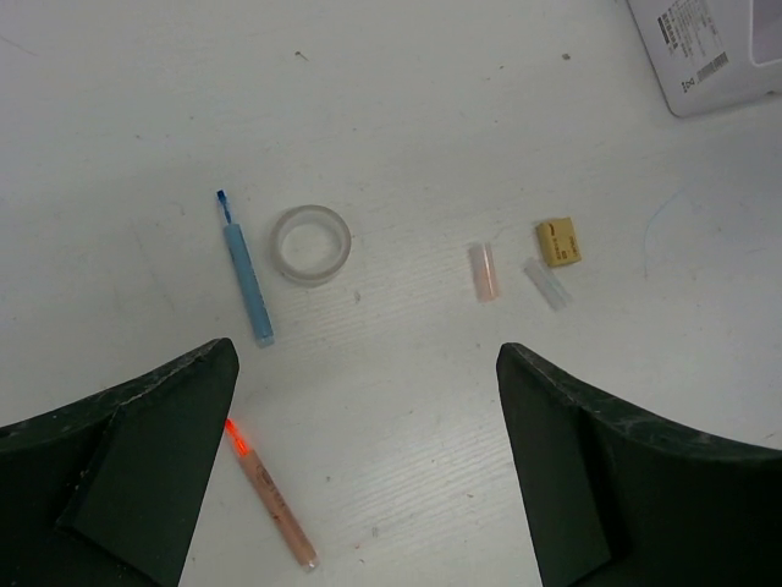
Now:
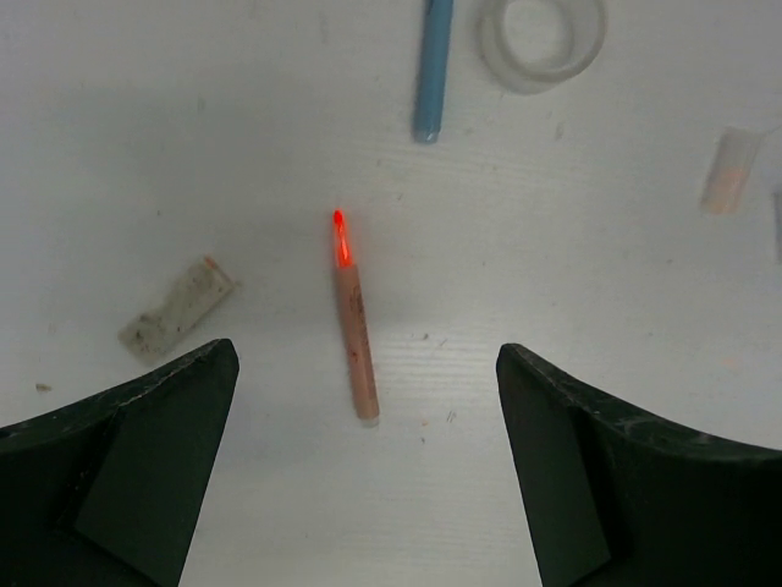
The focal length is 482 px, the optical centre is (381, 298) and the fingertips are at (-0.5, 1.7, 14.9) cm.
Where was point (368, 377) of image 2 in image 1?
[295, 530]
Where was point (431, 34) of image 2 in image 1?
[241, 277]
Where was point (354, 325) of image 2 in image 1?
[268, 494]
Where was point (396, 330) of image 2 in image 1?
[303, 484]
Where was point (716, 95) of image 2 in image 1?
[448, 229]
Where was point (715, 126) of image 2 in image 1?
[459, 247]
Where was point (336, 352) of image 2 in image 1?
[265, 522]
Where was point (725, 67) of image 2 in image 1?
[444, 211]
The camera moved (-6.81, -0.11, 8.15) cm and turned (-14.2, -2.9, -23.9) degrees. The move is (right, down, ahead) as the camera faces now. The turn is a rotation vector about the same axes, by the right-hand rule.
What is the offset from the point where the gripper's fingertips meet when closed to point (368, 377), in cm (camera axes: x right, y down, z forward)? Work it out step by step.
Match in image 1: (295, 530)
Lens distortion: small
Corrected for the turn = (295, 530) rotated by (14.2, 2.9, 23.9) degrees = (269, 354)
Shift in x = 269 - 368 = -99 px
Pixels from centre = 269 - 381 = -112 px
Depth = (focal length * move right - pixels from centre * move ahead) / shift = (482 * (-6.81) - (-112) * 8.15) / (-99) = (-3282.42 - (-912.8)) / (-99) = -2369.62 / (-99) = 23.9 cm
Right of the camera = (x - centre x) * depth / focal length = (368 - 381) * 23.9 / 482 = -0.6 cm
Down from the camera = (y - centre y) * depth / focal length = (377 - 298) * 23.9 / 482 = 3.9 cm
Offset = (right, down, depth) - fingertips = (-0.6, 3.9, 23.9) - (-0.5, 1.7, 14.9) = (-0.1, 2.2, 9.0) cm
Between the fingers? no
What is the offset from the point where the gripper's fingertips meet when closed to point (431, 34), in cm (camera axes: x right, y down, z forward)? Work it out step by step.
Match in image 1: (241, 277)
Lens distortion: small
Corrected for the turn = (241, 277) rotated by (14.2, 2.9, 23.9) degrees = (306, 104)
Shift in x = 306 - 431 = -125 px
Pixels from centre = 306 - 381 = -75 px
Depth = (focal length * move right - pixels from centre * move ahead) / shift = (482 * (-6.81) - (-75) * 8.15) / (-125) = (-3282.42 - (-611.25)) / (-125) = -2671.17 / (-125) = 21.4 cm
Right of the camera = (x - centre x) * depth / focal length = (431 - 381) * 21.4 / 482 = 2.2 cm
Down from the camera = (y - centre y) * depth / focal length = (34 - 298) * 21.4 / 482 = -11.7 cm
Offset = (right, down, depth) - fingertips = (2.2, -11.7, 21.4) - (-0.5, 1.7, 14.9) = (2.7, -13.4, 6.5) cm
Between the fingers? no
